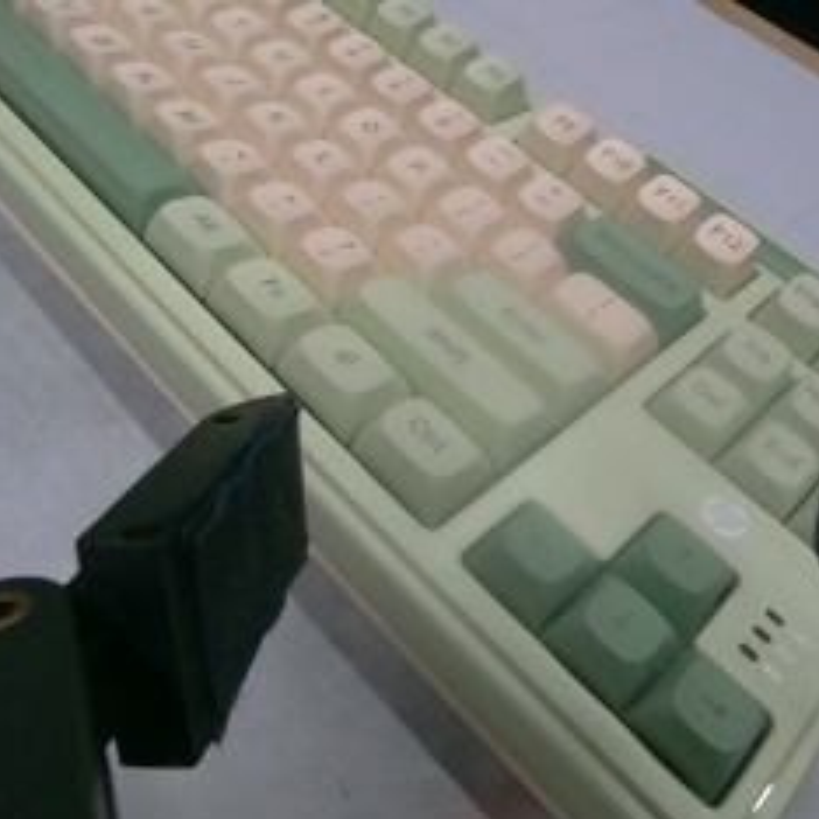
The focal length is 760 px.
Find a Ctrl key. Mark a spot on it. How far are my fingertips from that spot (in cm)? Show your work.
Where the fingertips would meet: pixel (562, 464), depth ≈ 11.2 cm
Ctrl key: pixel (418, 453), depth ≈ 14.0 cm
Ahead = object depth - fingertip depth = 14.0 - 11.2 = 2.8 cm
Right of the fingertips ≈ -2.4 cm
Down from the fingertips ≈ 0.0 cm
Total distance = sqrt(ahead^2 + right^2 + down^2) = sqrt(2.8^2 + (-2.4)^2 + 0.0^2) = 3.7 cm
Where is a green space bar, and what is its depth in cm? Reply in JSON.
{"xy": [89, 131], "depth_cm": 17.3}
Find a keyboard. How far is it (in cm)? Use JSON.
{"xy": [358, 232], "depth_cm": 17.7}
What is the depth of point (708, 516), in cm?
15.4
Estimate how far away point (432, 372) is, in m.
0.153
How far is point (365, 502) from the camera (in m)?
0.138
